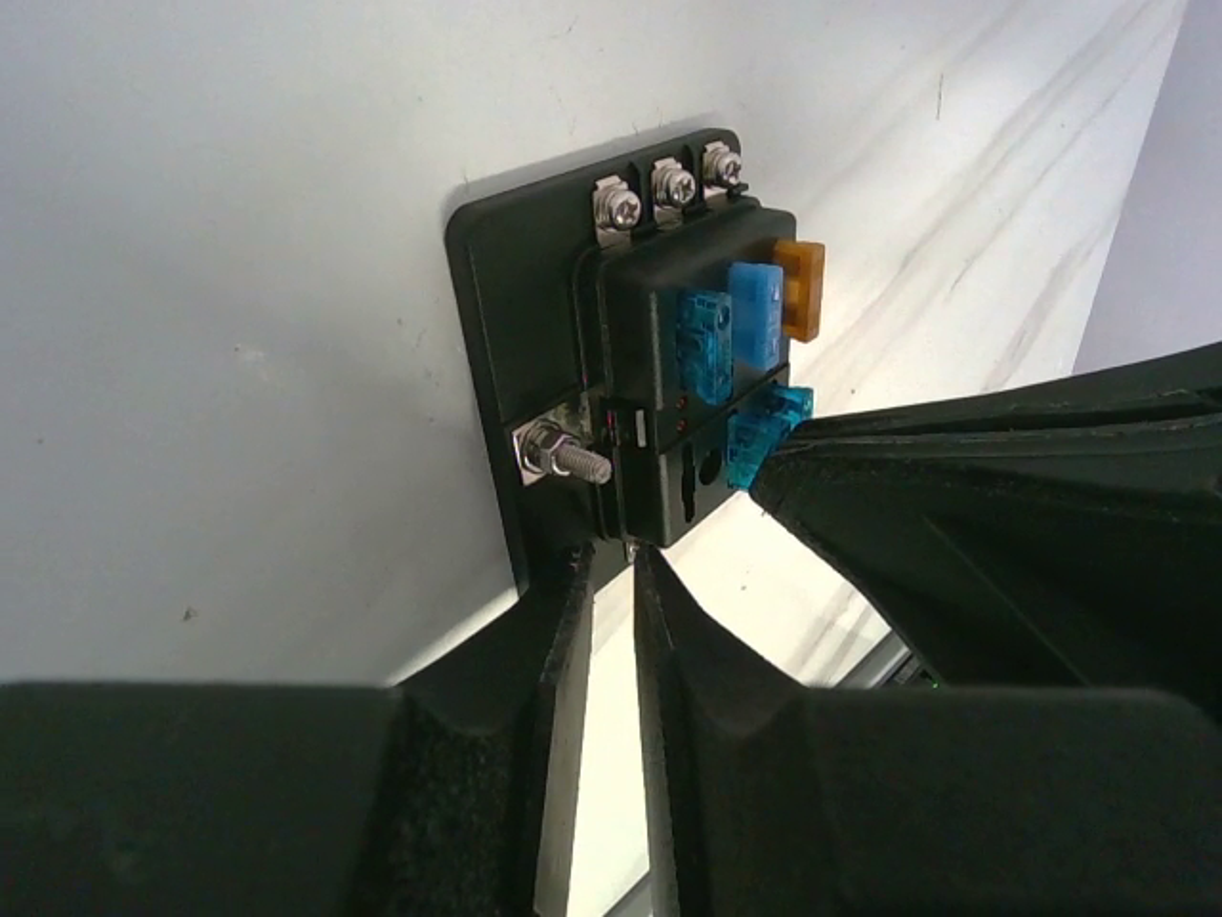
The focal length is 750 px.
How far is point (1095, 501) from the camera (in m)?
0.100
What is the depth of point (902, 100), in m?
0.205
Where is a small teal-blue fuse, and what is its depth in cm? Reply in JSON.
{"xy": [757, 285], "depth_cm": 12.6}
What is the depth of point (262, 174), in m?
0.090
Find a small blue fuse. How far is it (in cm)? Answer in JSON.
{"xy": [707, 363], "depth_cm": 12.5}
